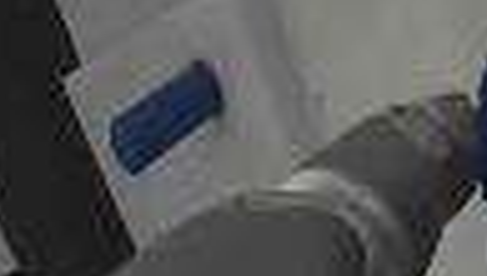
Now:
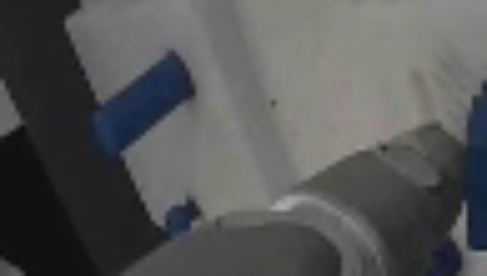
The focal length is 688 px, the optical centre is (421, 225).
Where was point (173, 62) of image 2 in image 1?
[198, 70]
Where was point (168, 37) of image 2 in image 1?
[193, 42]
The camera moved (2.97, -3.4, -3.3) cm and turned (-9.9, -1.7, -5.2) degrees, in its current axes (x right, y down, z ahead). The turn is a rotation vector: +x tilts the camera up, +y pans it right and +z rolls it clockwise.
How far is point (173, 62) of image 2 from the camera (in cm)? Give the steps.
Same point in image 1: (198, 70)
Lens distortion: too large to triangulate
Depth by eye ≈ 23.4 cm
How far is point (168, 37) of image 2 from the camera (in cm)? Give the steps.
Same point in image 1: (193, 42)
Lens distortion: too large to triangulate
Depth by eye ≈ 23.6 cm
